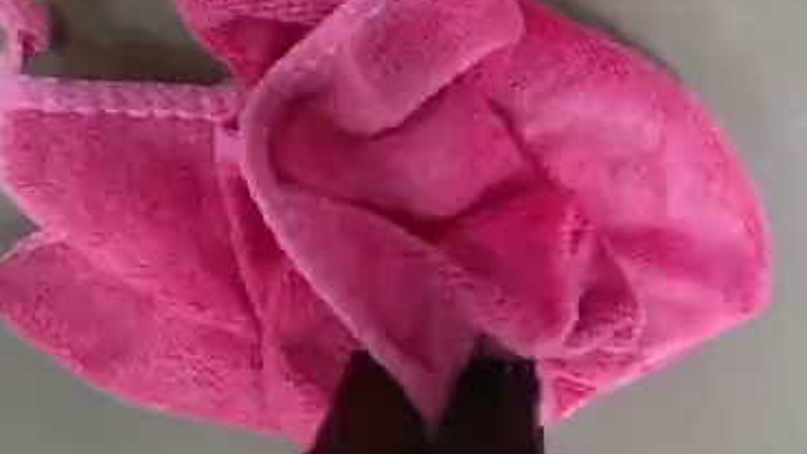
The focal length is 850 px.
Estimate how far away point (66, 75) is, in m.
0.166
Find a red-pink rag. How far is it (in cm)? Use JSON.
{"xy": [430, 165], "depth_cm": 15.5}
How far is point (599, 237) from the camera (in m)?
0.174
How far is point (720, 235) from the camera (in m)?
0.181
